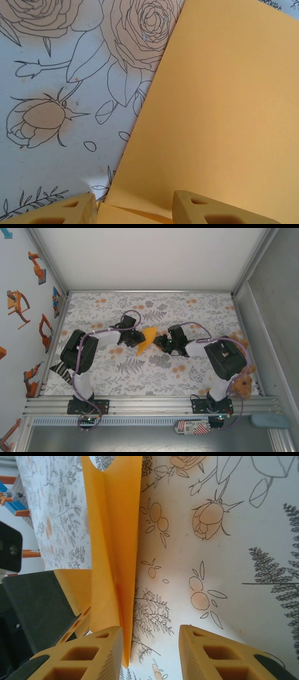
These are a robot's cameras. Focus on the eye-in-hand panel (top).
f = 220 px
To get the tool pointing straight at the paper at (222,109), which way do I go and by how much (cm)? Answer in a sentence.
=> Pointing the fingers straight at the paper at (222,109) calls for a shift of 4 centimeters to the right and 3 centimeters up.
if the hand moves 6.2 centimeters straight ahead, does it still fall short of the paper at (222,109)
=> No
